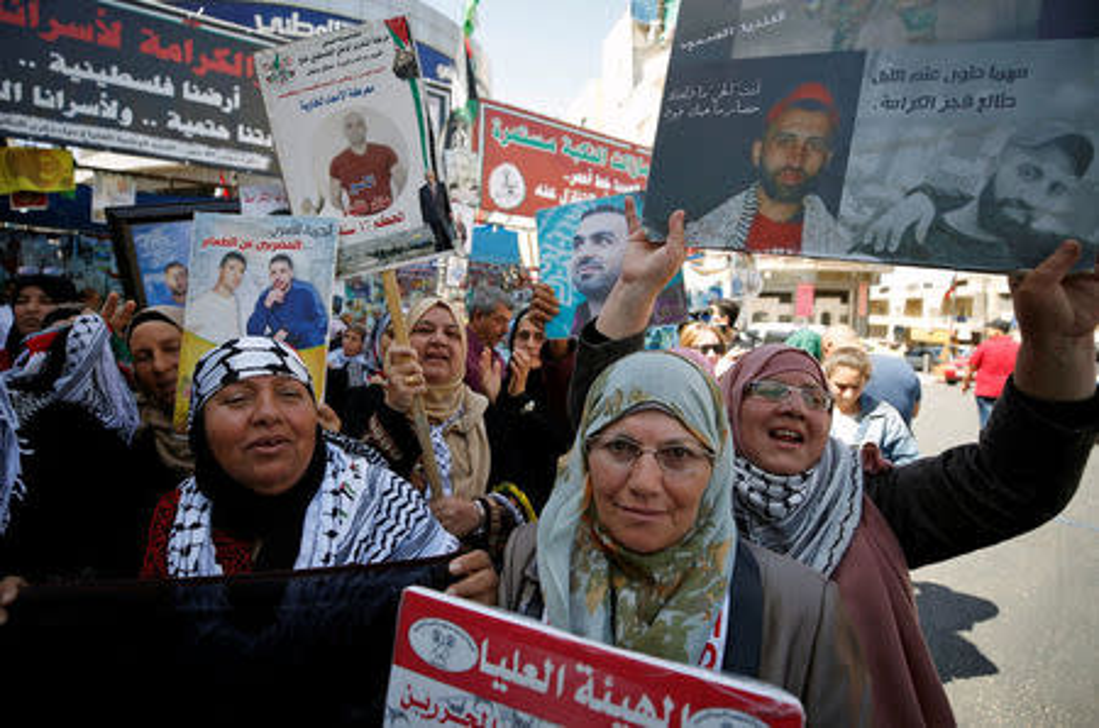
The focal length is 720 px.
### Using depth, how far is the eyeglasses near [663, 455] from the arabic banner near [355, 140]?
33.1 inches

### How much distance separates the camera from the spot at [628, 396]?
32.9 inches

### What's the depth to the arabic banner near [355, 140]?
50.8 inches

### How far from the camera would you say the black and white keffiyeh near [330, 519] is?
38.6 inches

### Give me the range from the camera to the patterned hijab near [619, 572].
32.6 inches

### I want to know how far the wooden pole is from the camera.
50.0 inches

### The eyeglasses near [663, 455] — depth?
32.3 inches

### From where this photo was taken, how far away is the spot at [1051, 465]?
33.9 inches

